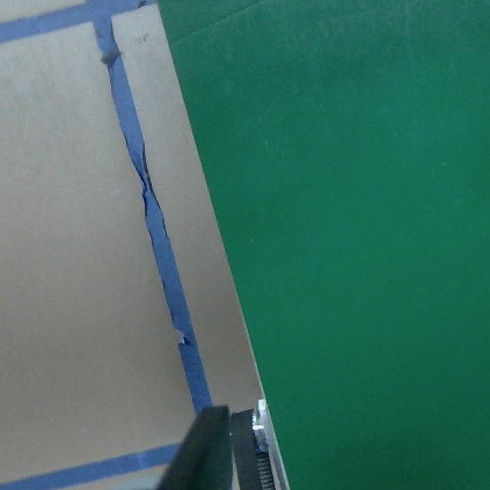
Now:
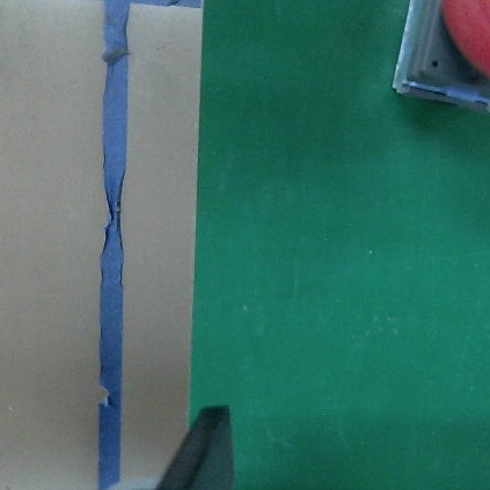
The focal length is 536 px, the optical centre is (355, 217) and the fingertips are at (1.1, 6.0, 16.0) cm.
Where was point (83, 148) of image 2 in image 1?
[108, 136]
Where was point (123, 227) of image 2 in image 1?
[155, 189]
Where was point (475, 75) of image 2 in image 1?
out of view
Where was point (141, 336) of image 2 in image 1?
[197, 277]
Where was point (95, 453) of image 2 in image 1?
[187, 391]
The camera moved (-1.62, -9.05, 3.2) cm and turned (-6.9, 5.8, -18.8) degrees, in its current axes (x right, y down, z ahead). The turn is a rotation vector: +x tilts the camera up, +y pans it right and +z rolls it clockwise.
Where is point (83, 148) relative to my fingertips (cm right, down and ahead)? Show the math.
Same point in image 1: (108, 136)
Lens distortion: small
Without the rotation = (108, 136) rotated by (6.9, -5.8, 18.8) degrees = (84, -29)
Parallax in y = -29 - 148 = -177 px
Pixels from centre = -29 - 217 = -246 px
Depth = (focal length × move down - pixels from centre × move ahead) / parallax = (536 × (-9.05) - (-246) × 3.2) / (-177) = (-4850.8 - (-787.2)) / (-177) = -4063.6 / (-177) = 23.0 cm
Right of the camera = (x - centre x) × depth / focal length = (83 - 355) × 23.0 / 536 = -11.7 cm
Down from the camera = (y - centre y) × depth / focal length = (148 - 217) × 23.0 / 536 = -3.0 cm
Offset = (right, down, depth) - fingertips = (-11.7, -3.0, 23.0) - (1.1, 6.0, 16.0) = (-12.8, -9.0, 7.0) cm
Between the fingers? no
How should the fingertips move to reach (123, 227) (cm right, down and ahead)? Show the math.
Same point in image 1: (155, 189)
Lens distortion: small
Without the rotation = (155, 189) rotated by (6.9, -5.8, 18.8) degrees = (119, 45)
Parallax in y = 45 - 227 = -182 px
Pixels from centre = 45 - 217 = -172 px
Depth = (focal length × move down - pixels from centre × move ahead) / parallax = (536 × (-9.05) - (-172) × 3.2) / (-182) = (-4850.8 - (-550.4)) / (-182) = -4300.4 / (-182) = 23.6 cm
Right of the camera = (x - centre x) × depth / focal length = (123 - 355) × 23.6 / 536 = -10.2 cm
Down from the camera = (y - centre y) × depth / focal length = (227 - 217) × 23.6 / 536 = 0.4 cm
Offset = (right, down, depth) - fingertips = (-10.2, 0.4, 23.6) - (1.1, 6.0, 16.0) = (-11.3, -5.6, 7.6) cm
Between the fingers? no
